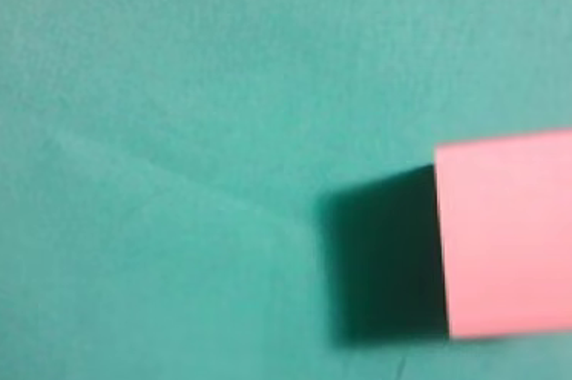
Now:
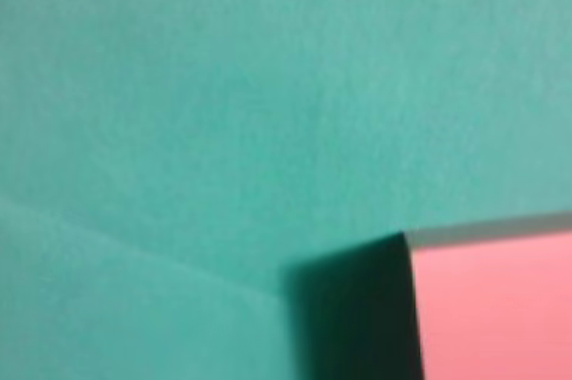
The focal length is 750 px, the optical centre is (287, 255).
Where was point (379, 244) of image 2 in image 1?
[411, 172]
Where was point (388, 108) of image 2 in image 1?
[423, 46]
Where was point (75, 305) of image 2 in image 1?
[125, 230]
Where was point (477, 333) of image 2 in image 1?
[497, 223]
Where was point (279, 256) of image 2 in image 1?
[316, 186]
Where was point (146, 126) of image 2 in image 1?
[199, 63]
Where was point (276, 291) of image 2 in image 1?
[311, 221]
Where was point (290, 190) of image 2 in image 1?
[328, 124]
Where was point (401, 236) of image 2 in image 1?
[431, 168]
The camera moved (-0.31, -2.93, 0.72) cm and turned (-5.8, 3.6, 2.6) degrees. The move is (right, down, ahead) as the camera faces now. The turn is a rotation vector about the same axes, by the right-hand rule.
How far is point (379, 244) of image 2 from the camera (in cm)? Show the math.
Same point in image 1: (411, 172)
Lens distortion: small
With the camera's turn undone = (411, 172) rotated by (5.8, -3.6, -2.6) degrees = (359, 90)
Disparity in y = 90 - 244 = -154 px
Pixels from centre = 90 - 255 = -165 px
Depth = (focal length * move down - pixels from centre * move ahead) / disparity = (750 * (-2.93) - (-165) * 0.72) / (-154) = (-2197.5 - (-118.8)) / (-154) = -2078.7 / (-154) = 13.5 cm
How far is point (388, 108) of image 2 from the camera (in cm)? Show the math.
Same point in image 1: (423, 46)
Lens distortion: small
With the camera's turn undone = (423, 46) rotated by (5.8, -3.6, -2.6) degrees = (367, -41)
Disparity in y = -41 - 108 = -149 px
Pixels from centre = -41 - 255 = -296 px
Depth = (focal length * move down - pixels from centre * move ahead) / disparity = (750 * (-2.93) - (-296) * 0.72) / (-149) = (-2197.5 - (-213.12)) / (-149) = -1984.38 / (-149) = 13.3 cm
